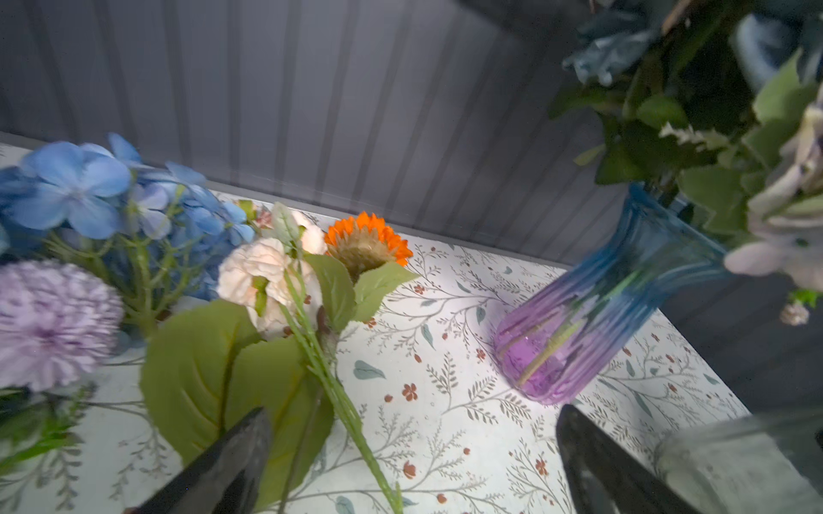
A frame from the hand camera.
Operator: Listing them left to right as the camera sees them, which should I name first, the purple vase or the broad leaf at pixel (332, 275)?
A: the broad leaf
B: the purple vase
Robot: A
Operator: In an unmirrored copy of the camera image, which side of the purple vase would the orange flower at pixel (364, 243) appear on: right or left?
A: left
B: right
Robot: A
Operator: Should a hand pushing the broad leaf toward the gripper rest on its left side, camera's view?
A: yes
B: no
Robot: A
